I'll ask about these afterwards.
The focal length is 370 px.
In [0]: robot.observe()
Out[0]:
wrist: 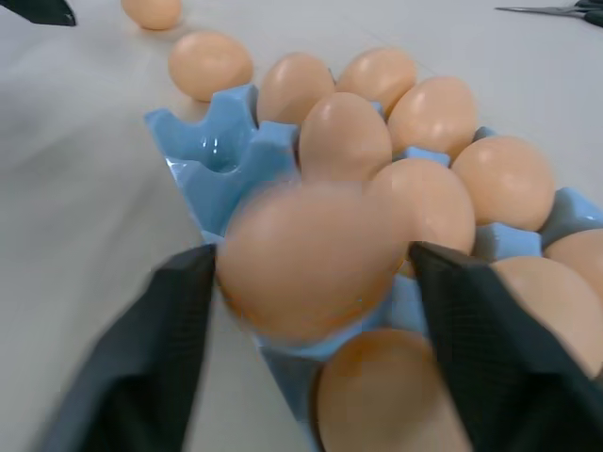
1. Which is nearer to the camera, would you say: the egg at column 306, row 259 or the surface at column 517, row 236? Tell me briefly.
That's the egg at column 306, row 259.
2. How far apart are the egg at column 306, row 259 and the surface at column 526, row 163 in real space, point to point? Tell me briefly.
Somewhere around 11.2 cm.
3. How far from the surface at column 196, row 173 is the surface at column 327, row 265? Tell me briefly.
Just about 8.7 cm.
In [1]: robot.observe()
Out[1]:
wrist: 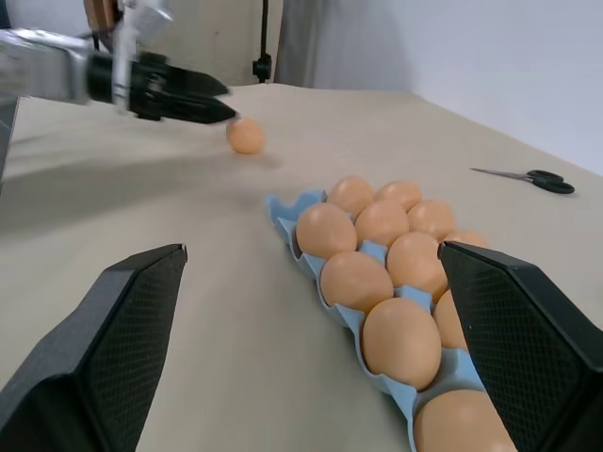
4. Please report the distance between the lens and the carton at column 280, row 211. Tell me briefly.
It's roughly 30.2 cm from the lens.
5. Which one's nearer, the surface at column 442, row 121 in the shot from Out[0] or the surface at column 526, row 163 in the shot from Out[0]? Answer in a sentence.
I'd say the surface at column 526, row 163 in the shot from Out[0].
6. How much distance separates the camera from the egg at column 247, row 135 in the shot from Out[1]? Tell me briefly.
Around 42.5 cm.
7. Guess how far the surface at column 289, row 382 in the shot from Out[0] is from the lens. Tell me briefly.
Roughly 9.9 cm.
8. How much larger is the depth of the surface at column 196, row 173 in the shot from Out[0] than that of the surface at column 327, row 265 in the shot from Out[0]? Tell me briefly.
Depth difference is 6.7 cm.
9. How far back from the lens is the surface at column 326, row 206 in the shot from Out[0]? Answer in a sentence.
The camera is 8.7 cm from the surface at column 326, row 206 in the shot from Out[0].
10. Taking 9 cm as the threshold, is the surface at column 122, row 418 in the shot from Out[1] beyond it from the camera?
No.
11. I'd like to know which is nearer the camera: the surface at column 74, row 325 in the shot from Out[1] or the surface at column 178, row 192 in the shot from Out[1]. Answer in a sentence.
That would be the surface at column 74, row 325 in the shot from Out[1].
